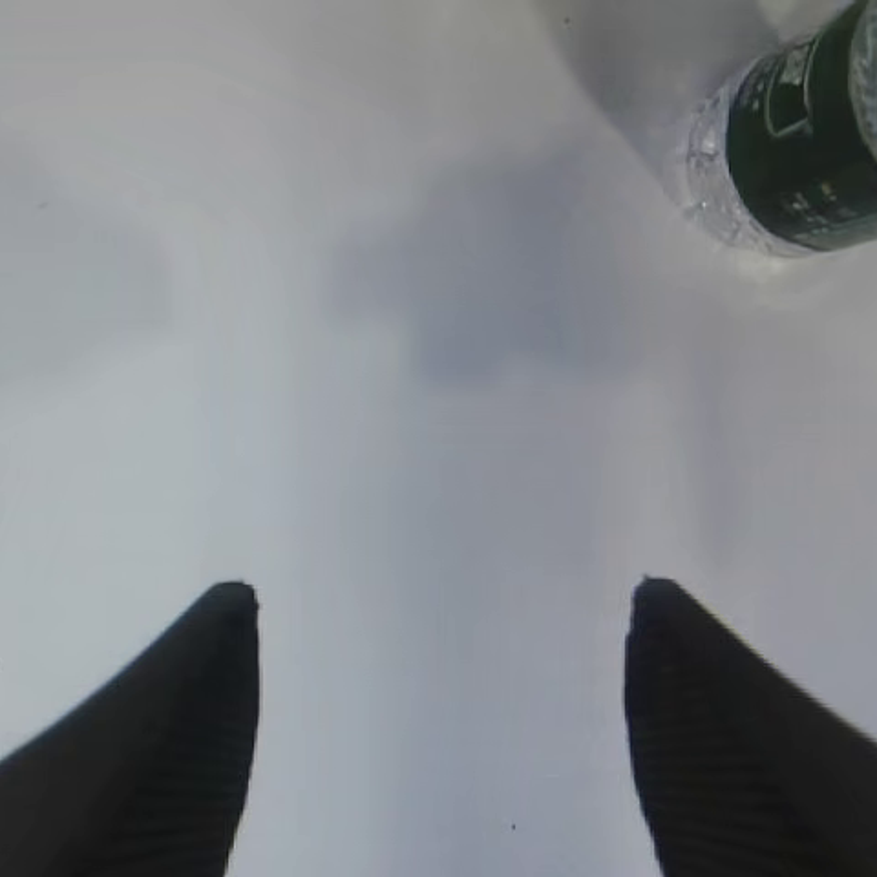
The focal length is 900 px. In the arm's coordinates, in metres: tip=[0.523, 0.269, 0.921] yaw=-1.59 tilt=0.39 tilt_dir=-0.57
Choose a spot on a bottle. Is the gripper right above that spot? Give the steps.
Bottle: pixel (868, 132)
Where the gripper would land: (339, 503)
Offset right in the image ≈ 0.101 m
Offset up in the image ≈ 0.087 m
Image right, in the arm's axes = (cos(yaw), sin(yaw)) = (cos(-1.59), sin(-1.59)) = (-0.019, -1.000)
Image up, in the arm's axes = (-sin(yaw), cos(yaw)) = (1.000, -0.019)
Move = offset right × image right + offset up × image up = 0.101 × (-0.019, -1.000) + 0.087 × (1.000, -0.019) = (0.085, -0.103) m
New position = tip + move = (0.523, 0.269) + (0.085, -0.103) = (0.608, 0.166) m
Distance to move = √(0.085² + (-0.103)²) = 0.134 m
Lined up (within 0.02 m)? 0.134 ≥ 0.02, so no
